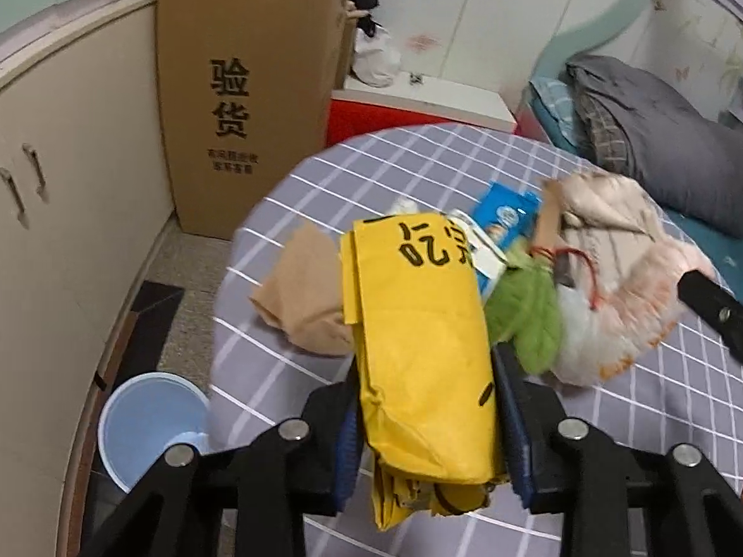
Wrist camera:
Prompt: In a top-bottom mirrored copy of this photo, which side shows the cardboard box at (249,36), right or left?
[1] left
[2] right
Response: 1

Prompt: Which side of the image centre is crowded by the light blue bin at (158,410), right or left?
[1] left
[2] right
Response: 1

